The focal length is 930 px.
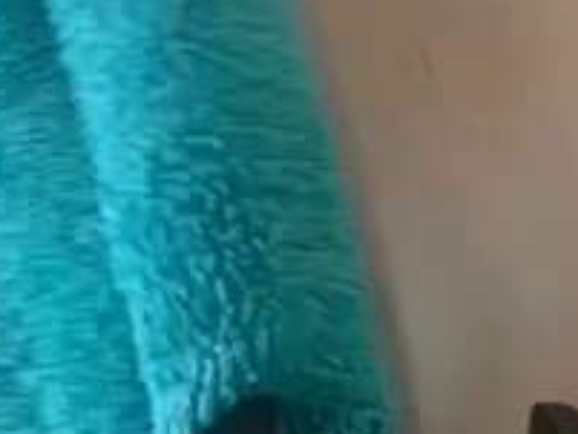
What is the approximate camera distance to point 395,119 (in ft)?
0.46

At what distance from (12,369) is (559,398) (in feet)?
0.27

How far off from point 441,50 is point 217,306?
55 mm

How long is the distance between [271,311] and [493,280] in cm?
3.2

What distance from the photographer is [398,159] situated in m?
0.14

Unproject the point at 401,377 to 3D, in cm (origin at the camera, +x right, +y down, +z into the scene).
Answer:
(1.6, 2.2, 12.8)

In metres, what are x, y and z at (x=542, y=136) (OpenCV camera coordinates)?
(0.036, -0.011, 0.133)

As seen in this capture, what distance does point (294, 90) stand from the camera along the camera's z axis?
13.1 centimetres

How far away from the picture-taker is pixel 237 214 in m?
0.12

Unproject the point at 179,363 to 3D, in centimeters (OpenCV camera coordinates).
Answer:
(-1.3, 1.8, 11.6)

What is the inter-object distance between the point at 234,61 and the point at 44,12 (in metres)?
0.05

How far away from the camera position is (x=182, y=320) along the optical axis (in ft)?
0.38

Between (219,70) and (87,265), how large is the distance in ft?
0.13

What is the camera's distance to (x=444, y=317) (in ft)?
0.42

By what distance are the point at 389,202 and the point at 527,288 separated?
2.4cm

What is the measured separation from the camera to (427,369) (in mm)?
127

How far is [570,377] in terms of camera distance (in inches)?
4.72

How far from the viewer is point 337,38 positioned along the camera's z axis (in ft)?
0.49
